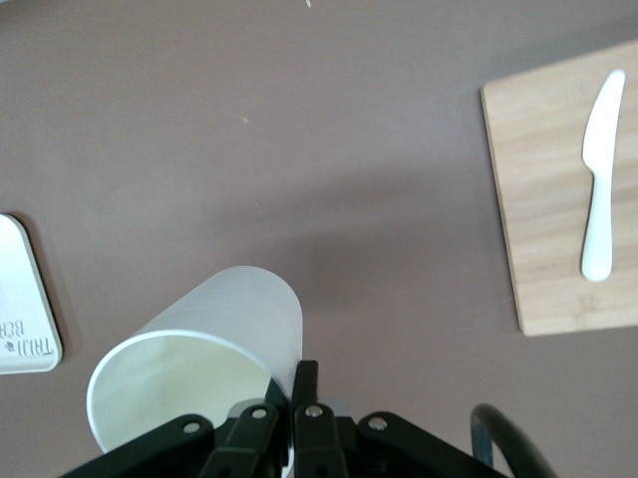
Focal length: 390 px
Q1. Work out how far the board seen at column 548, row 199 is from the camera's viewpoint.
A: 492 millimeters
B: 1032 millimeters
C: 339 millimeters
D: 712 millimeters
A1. C: 339 millimeters

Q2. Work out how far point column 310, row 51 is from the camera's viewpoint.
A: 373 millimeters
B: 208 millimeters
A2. A: 373 millimeters

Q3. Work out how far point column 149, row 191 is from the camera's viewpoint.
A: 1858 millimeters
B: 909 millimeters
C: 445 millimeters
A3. C: 445 millimeters

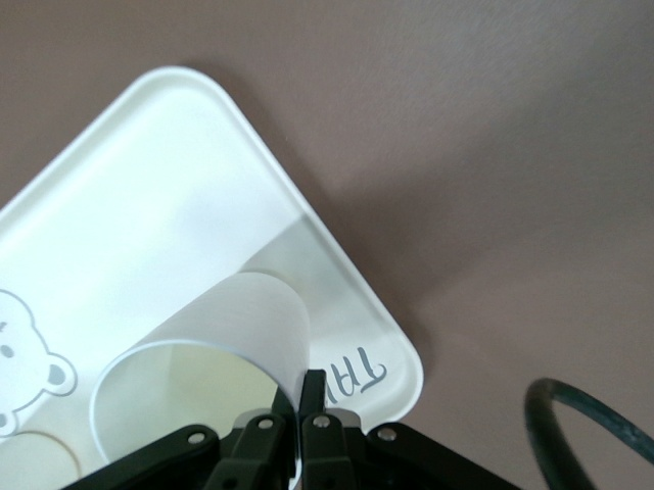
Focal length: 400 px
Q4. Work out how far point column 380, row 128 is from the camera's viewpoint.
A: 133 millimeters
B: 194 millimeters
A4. B: 194 millimeters

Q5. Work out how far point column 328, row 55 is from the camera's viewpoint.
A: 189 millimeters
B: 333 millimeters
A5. A: 189 millimeters

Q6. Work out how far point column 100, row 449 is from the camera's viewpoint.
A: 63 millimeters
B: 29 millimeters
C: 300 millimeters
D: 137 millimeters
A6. D: 137 millimeters

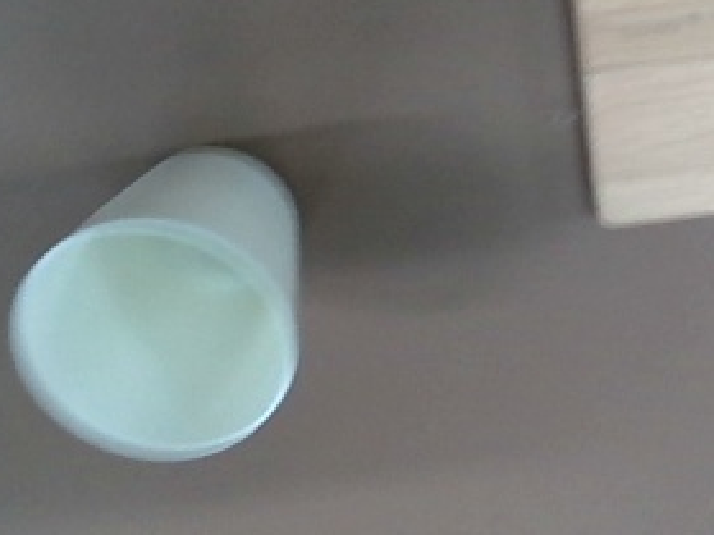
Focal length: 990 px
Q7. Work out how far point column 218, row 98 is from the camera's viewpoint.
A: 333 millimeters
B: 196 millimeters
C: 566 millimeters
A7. A: 333 millimeters

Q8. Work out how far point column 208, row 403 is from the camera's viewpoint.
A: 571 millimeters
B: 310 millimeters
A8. B: 310 millimeters

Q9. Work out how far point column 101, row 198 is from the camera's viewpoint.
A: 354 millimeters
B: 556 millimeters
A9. A: 354 millimeters

